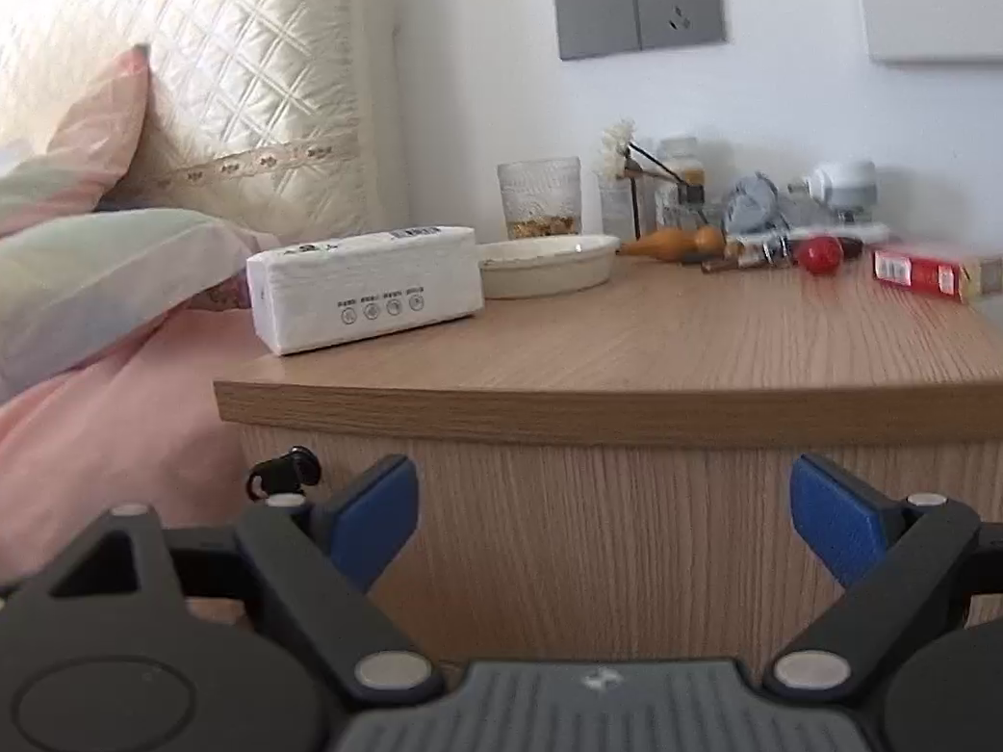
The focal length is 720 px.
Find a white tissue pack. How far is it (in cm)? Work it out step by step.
Location: (339, 291)
Edge pixels: (356, 235), (374, 335)
Size in pixels = √((374 - 356)² + (335 - 235)²) = 102 px
Physical size ≈ 5.9 cm
Distance = focal length · physical size / size in pixels = 720 · 5.9 / 102 = 41.6 cm
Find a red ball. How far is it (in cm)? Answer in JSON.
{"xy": [820, 256], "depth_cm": 47.8}
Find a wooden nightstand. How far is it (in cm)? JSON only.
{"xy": [605, 443], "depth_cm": 28.9}
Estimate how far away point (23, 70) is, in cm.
77.0
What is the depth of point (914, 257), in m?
0.399
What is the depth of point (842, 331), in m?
0.338
